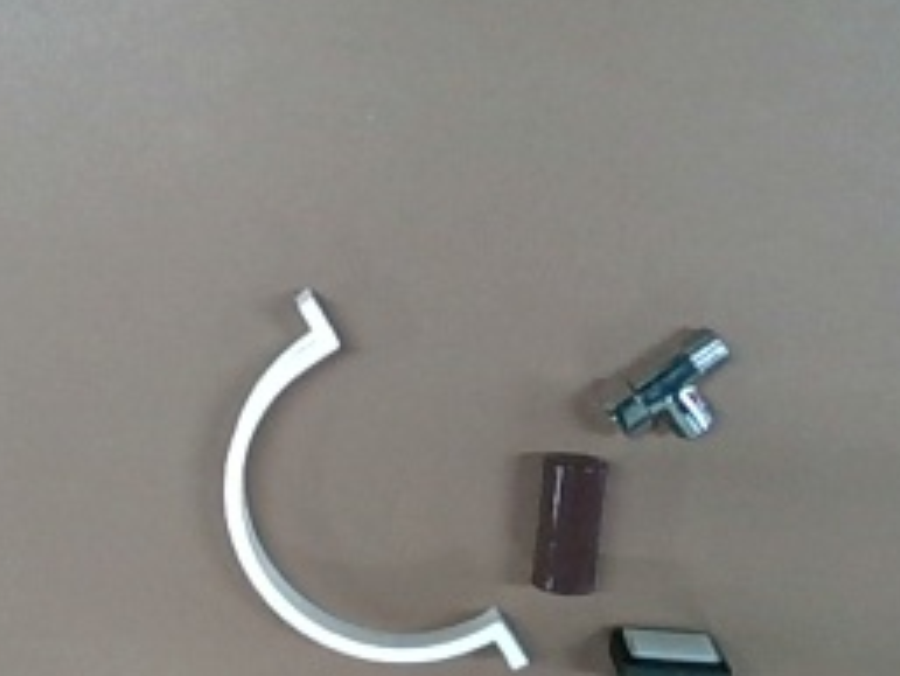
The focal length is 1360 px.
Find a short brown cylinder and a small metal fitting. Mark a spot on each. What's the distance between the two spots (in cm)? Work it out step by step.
Short brown cylinder: pixel (565, 523), depth ~ 61.4 cm
Small metal fitting: pixel (674, 390), depth ~ 60.6 cm
Difference in the image plane ~ 7.6 cm
Depth difference = 61.4 - 60.6 = 0.8 cm
Straight-line distance = sqrt(difference in the image plane**2 + depth difference**2) = sqrt(7.6**2 + 0.8**2) = 7.6 cm
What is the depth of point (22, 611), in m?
0.655
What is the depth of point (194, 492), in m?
0.640
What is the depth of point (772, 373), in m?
0.620
